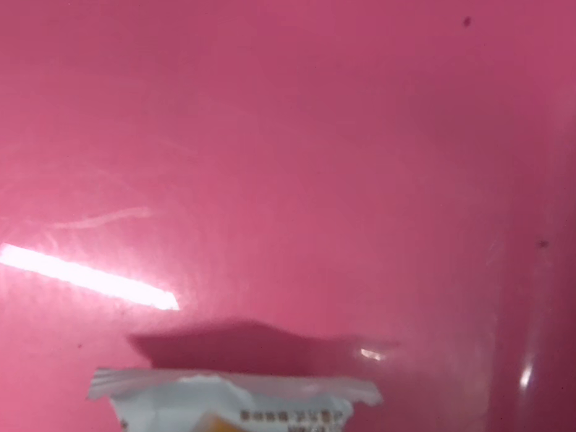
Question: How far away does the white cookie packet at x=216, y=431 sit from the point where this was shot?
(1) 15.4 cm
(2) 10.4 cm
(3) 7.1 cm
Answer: 3

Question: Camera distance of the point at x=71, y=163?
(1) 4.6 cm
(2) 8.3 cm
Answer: 2

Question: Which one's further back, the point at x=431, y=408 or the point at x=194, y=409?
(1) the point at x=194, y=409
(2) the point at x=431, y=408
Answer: 2

